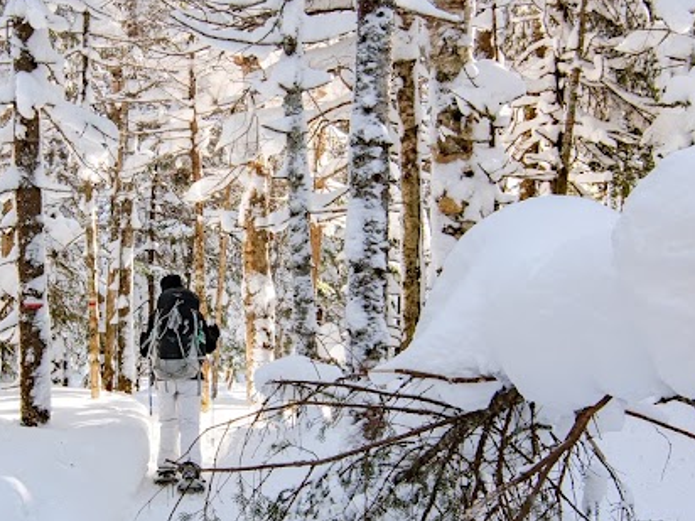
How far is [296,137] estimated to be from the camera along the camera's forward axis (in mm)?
9654

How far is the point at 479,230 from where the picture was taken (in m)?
3.17

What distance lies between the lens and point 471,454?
3.88 m

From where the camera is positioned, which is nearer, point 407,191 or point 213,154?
point 407,191

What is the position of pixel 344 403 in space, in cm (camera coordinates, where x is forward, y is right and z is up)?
(266, -2, -50)

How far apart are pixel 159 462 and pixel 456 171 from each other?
5.83m

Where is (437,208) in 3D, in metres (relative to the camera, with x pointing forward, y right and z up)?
(6.10, 0.64, 0.39)

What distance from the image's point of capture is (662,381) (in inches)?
89.0

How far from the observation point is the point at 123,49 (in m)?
15.6

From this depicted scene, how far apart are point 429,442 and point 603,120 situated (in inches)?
362

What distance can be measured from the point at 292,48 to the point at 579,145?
4265 mm

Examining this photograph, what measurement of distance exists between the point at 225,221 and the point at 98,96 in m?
4.07

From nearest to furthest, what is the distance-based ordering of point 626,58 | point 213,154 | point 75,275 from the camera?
point 626,58 → point 213,154 → point 75,275

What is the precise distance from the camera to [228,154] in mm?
15003

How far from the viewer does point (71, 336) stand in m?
21.1

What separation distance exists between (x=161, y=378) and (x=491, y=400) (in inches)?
242

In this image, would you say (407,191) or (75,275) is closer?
(407,191)

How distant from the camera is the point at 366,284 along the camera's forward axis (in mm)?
6088

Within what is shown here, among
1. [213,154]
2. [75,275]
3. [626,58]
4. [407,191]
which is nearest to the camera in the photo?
[407,191]

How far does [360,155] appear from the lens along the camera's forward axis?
6214 mm

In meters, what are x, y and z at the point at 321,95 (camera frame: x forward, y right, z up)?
(13.71, -0.55, 2.88)

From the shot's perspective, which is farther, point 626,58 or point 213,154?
point 213,154

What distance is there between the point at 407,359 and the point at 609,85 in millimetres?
6646
